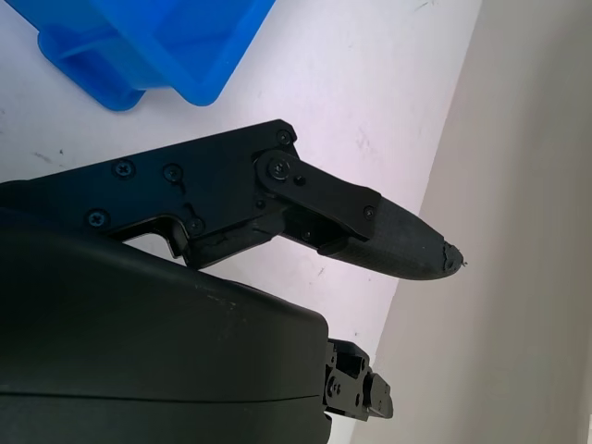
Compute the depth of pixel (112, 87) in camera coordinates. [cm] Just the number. 11
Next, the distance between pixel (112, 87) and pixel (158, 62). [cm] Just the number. 4
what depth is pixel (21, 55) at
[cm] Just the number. 10
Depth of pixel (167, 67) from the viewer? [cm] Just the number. 8
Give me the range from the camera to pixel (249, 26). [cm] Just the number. 10
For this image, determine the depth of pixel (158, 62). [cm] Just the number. 8
